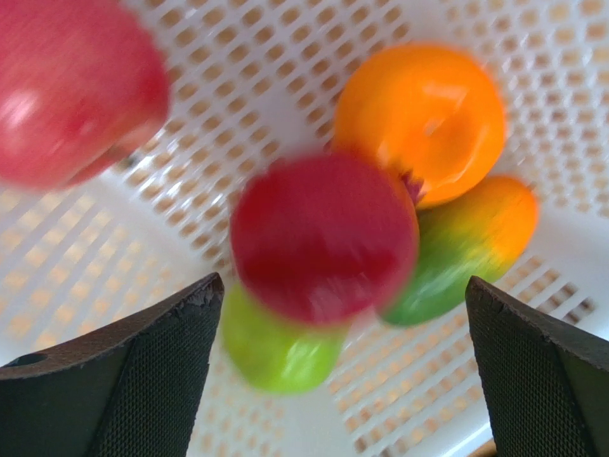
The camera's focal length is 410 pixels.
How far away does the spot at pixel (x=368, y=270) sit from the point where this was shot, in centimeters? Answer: 15.4
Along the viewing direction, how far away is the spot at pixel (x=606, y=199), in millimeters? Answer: 211
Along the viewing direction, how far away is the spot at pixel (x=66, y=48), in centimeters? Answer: 13.6
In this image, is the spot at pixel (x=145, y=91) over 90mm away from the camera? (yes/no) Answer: Yes
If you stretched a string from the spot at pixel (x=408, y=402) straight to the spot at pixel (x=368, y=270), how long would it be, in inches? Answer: 5.0
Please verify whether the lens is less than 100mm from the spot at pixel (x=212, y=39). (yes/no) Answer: No
